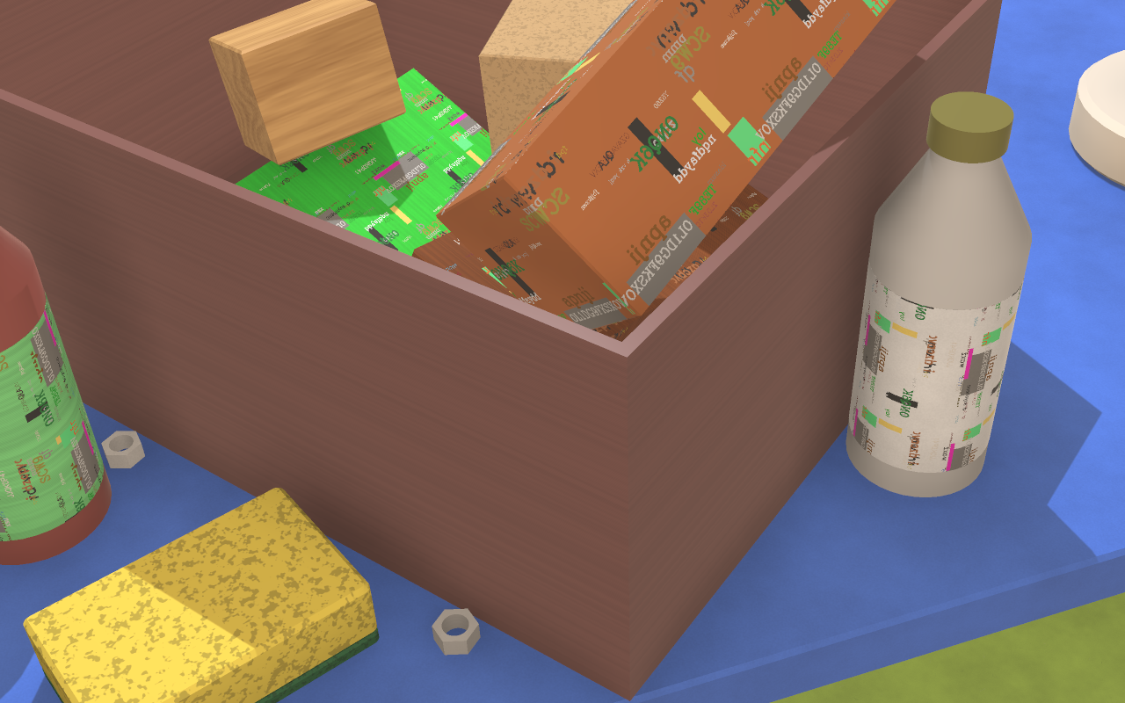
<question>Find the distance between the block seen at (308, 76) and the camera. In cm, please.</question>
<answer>68.0 cm</answer>
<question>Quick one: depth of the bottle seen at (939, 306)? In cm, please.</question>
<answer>54.4 cm</answer>
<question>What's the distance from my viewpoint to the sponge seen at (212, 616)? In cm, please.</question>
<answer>53.0 cm</answer>
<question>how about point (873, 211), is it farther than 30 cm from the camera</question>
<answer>Yes</answer>
